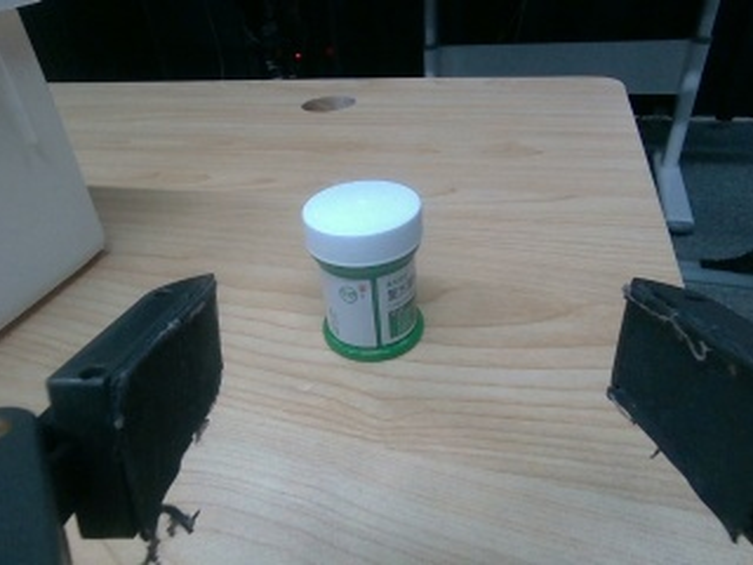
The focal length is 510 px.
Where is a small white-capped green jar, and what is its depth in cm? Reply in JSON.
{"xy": [361, 217], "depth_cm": 16.5}
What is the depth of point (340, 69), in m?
1.787
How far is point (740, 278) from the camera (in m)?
1.135
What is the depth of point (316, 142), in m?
0.383
